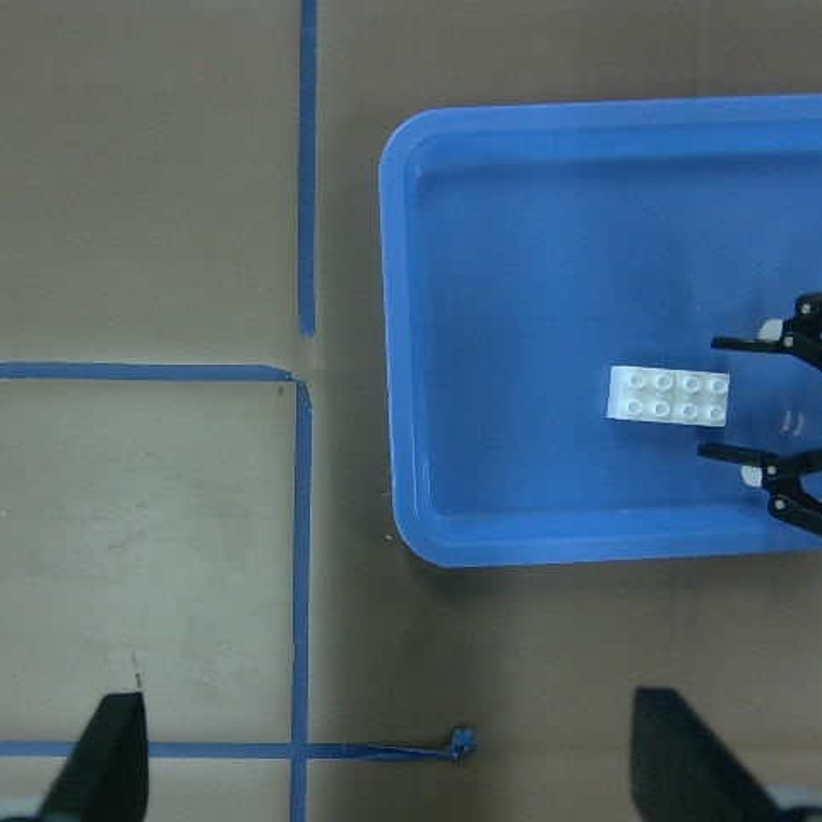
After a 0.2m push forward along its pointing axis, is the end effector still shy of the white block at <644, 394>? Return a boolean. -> True
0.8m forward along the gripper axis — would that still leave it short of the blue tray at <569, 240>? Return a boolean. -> False
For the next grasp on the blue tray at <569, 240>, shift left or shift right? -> Right.
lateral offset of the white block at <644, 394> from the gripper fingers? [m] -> Right 0.173m.
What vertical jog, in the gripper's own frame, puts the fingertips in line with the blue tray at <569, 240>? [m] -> Up 0.126m.
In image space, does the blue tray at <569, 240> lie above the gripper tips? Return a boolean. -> True.
